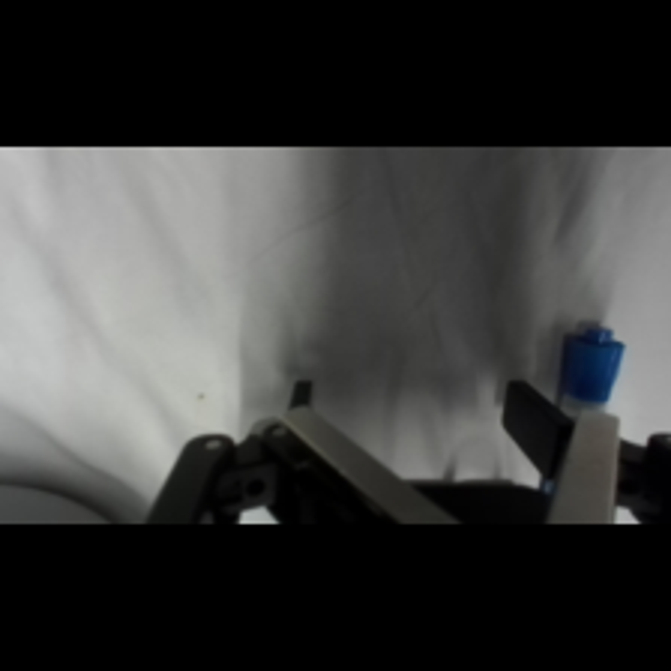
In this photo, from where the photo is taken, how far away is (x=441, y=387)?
157mm

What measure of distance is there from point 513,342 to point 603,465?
0.246 feet

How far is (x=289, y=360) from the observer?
155 millimetres

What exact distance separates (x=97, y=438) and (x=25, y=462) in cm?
3.8

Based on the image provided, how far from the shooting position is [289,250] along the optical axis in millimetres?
145

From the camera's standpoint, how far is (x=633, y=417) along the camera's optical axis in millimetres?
159

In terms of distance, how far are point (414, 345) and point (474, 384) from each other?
1.25 inches

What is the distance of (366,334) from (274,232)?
5.6 cm

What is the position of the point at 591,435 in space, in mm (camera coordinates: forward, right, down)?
(96, 68, 25)

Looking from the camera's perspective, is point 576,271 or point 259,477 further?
point 576,271

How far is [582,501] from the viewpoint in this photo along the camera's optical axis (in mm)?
73

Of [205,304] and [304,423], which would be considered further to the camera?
[205,304]

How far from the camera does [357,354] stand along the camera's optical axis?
0.506 ft

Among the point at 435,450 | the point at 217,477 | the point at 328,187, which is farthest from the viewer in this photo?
the point at 435,450

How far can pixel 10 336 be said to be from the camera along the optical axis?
154mm

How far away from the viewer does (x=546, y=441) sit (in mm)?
115

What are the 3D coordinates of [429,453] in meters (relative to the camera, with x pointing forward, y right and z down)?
(0.164, 0.042, 0.052)

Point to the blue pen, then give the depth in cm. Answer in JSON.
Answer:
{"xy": [591, 366], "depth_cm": 14.6}
